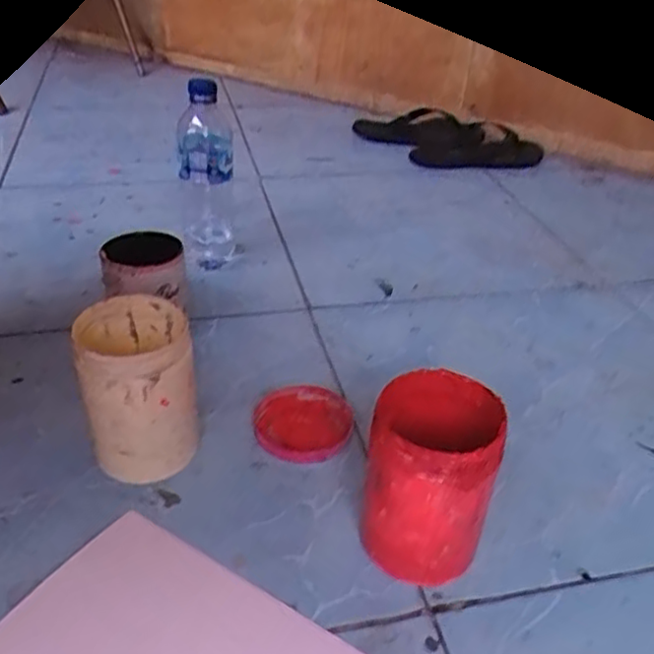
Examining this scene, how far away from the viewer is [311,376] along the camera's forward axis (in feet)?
2.291

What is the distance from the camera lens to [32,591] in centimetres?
47.5

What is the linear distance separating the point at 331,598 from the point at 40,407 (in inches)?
12.97

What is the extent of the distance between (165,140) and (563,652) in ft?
3.481

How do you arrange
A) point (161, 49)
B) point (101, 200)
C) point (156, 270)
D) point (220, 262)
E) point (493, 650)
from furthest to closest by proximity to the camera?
point (161, 49) > point (101, 200) > point (220, 262) > point (156, 270) > point (493, 650)

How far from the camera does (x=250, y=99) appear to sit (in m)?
1.361

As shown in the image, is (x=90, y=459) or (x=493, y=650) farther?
(x=90, y=459)

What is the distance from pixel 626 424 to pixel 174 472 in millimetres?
421

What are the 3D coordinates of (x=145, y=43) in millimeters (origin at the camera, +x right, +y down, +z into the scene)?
(-441, -687, 1625)

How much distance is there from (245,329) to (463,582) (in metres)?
0.384

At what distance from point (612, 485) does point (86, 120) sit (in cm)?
110.9

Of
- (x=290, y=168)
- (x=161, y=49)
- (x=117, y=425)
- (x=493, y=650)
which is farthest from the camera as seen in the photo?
(x=161, y=49)

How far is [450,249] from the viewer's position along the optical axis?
3.192 ft

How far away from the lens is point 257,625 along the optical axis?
18.00 inches

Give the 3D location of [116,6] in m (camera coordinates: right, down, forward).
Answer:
(-0.480, -0.731, 1.528)

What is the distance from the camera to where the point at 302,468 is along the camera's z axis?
1.911ft

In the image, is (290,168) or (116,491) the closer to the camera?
(116,491)

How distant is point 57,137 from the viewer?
121.1cm

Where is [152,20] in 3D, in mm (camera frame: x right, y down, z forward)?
(-424, -744, 1624)

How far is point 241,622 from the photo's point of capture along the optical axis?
0.459 meters

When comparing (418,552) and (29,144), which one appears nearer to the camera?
(418,552)

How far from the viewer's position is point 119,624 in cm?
45.9

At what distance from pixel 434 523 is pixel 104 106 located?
3.719 ft
